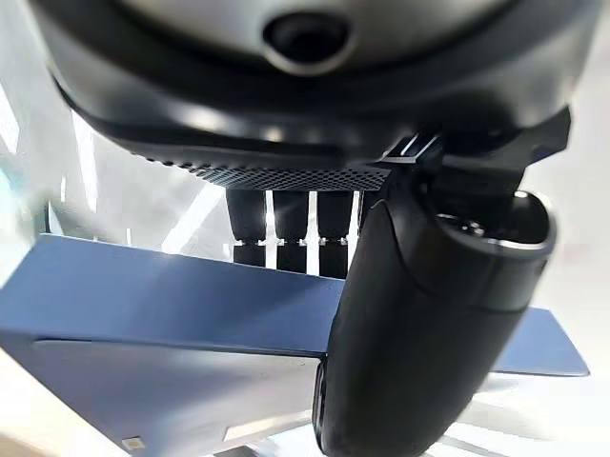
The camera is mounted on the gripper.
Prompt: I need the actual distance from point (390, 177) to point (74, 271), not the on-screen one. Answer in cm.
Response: 9.6 cm

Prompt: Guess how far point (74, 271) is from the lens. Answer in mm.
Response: 88 mm

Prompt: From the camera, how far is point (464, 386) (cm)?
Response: 6.5 cm

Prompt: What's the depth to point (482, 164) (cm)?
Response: 5.2 cm

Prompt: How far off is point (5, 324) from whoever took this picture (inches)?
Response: 2.9 in

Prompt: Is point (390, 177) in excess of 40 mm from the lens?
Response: Yes

